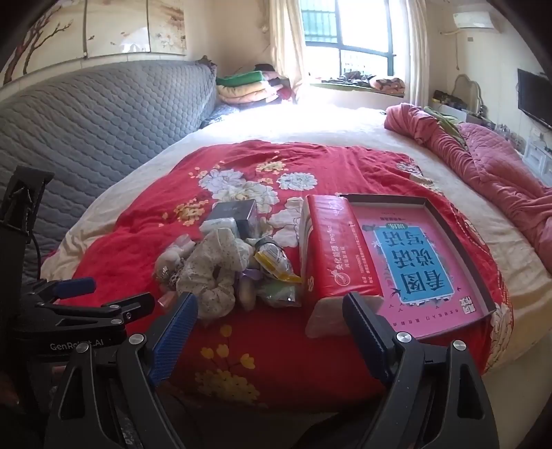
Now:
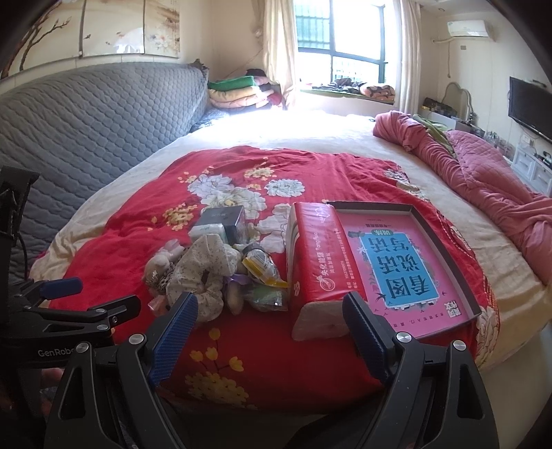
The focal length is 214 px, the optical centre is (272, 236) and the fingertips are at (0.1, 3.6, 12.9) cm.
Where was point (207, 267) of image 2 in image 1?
[218, 262]
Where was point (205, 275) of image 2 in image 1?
[216, 270]
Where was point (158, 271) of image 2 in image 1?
[169, 267]
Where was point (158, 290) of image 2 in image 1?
[169, 286]
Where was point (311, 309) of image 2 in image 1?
[325, 305]
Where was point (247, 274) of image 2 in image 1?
[260, 268]
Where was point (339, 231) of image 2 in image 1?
[353, 225]
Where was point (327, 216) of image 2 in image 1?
[341, 209]
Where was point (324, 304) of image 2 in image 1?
[338, 299]
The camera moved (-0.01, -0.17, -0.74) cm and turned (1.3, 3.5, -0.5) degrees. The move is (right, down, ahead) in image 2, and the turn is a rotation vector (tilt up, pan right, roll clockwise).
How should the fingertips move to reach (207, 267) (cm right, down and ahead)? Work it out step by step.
Match in image 1: (218, 262)
Lens distortion: small
Corrected for the turn = (218, 262) rotated by (-1.3, -3.5, 0.5) degrees = (203, 267)
Shift in x = 203 - 207 = -4 px, too small to triangulate
Depth by eye ≈ 24.1 cm
Right of the camera ≈ -7.6 cm
Down from the camera ≈ 3.6 cm
Offset = (right, down, depth) - fingertips = (-7.6, 3.6, 24.1) - (0.1, 3.6, 12.9) = (-7.7, 0.0, 11.2) cm
Between the fingers? no
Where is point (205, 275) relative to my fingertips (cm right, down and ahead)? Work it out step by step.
Match in image 1: (216, 270)
Lens distortion: small
Corrected for the turn = (216, 270) rotated by (-1.3, -3.5, 0.5) degrees = (201, 275)
Shift in x = 201 - 205 = -4 px, too small to triangulate
Depth by eye ≈ 24.6 cm
Right of the camera ≈ -8.1 cm
Down from the camera ≈ 4.6 cm
Offset = (right, down, depth) - fingertips = (-8.1, 4.6, 24.6) - (0.1, 3.6, 12.9) = (-8.2, 1.0, 11.7) cm
Between the fingers? no
